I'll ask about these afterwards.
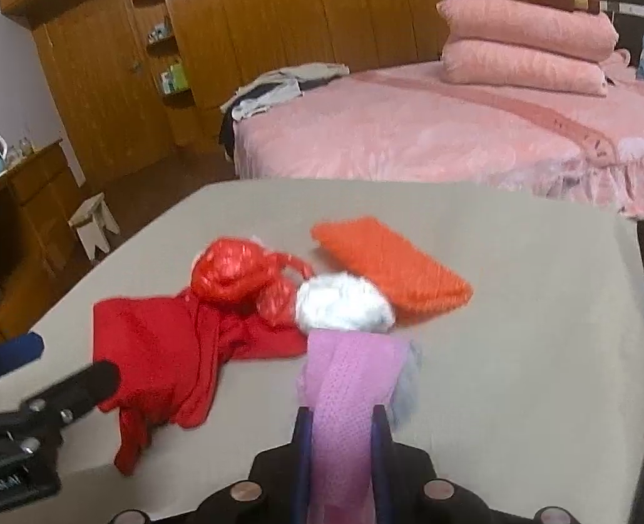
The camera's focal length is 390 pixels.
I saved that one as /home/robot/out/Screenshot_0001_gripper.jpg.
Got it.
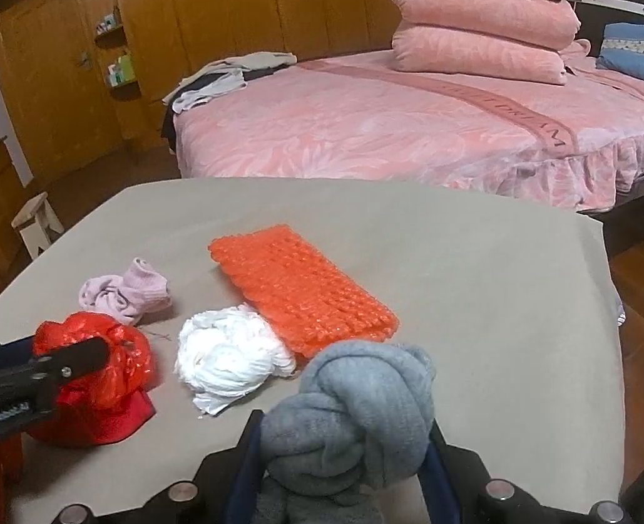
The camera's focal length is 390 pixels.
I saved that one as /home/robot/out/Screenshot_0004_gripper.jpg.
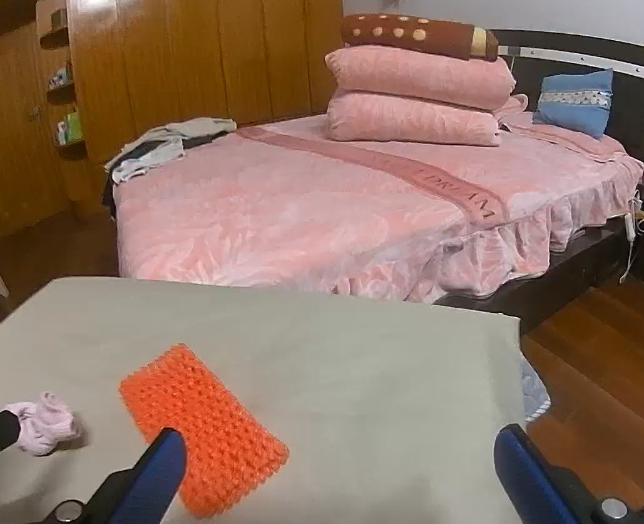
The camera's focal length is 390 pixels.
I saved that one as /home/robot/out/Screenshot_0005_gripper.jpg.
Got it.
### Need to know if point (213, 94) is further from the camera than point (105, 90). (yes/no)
yes

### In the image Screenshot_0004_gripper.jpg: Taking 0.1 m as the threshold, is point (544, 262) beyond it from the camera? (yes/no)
yes

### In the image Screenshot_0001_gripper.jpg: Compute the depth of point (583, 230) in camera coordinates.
It's roughly 0.295 m from the lens.

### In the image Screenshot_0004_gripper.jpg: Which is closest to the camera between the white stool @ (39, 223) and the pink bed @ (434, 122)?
Closer: the pink bed

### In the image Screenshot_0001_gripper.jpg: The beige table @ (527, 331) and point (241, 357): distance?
Somewhere around 0.188 m.

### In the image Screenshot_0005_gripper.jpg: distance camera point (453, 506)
Close to 0.164 m.

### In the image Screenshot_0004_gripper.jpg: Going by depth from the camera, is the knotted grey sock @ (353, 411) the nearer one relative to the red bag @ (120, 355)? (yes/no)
yes

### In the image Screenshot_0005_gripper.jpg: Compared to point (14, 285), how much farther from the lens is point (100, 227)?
0.634 m farther.

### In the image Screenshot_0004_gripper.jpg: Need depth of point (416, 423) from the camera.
Depth: 0.088 m.

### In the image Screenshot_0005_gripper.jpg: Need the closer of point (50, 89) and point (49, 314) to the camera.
The closer one is point (49, 314).

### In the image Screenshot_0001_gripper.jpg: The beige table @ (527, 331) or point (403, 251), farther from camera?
Point (403, 251) sits farther back.

